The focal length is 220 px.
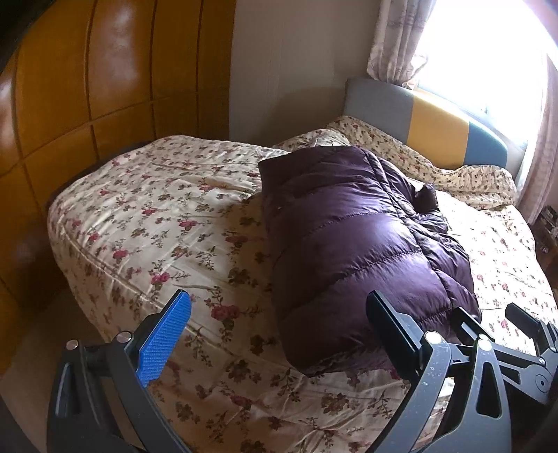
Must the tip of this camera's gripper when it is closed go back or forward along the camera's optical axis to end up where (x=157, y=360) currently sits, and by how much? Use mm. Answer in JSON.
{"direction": "back", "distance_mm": 62}

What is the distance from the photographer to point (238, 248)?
0.937 ft

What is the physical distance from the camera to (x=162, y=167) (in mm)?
496

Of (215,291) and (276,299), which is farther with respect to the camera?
(215,291)

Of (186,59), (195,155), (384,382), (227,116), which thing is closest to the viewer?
(384,382)

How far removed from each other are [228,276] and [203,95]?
57.14 inches

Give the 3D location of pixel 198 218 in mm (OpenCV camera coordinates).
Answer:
(-133, -24, 335)

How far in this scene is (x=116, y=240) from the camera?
0.27 metres

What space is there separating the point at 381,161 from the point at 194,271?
293 millimetres

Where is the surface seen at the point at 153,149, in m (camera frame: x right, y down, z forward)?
(-0.421, -0.280, 0.590)

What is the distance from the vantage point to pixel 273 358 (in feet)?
0.59

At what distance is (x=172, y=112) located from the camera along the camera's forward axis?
102.4cm

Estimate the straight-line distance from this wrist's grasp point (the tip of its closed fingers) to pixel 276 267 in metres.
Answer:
0.07

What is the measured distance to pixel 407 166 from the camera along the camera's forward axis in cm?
90.8

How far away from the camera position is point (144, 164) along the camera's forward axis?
1.662 feet

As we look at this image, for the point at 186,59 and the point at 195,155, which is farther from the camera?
the point at 186,59

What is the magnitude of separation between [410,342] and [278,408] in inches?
6.26

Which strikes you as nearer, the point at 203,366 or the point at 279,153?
the point at 203,366

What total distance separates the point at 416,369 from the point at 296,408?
5.90 inches

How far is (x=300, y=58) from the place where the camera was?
43.19 inches

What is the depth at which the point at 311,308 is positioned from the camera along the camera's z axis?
0.15 metres

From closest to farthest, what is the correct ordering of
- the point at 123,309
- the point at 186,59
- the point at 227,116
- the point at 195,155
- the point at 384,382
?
the point at 384,382, the point at 123,309, the point at 195,155, the point at 186,59, the point at 227,116

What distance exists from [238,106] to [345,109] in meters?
0.93

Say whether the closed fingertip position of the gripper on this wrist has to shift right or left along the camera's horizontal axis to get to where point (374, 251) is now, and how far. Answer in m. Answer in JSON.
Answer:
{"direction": "right", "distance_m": 0.075}

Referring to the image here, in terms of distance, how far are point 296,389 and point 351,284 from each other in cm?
11.5

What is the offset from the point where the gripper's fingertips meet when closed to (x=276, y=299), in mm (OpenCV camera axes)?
(-3, 24, 53)

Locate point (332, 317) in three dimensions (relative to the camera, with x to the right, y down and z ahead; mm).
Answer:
(35, 57, 134)
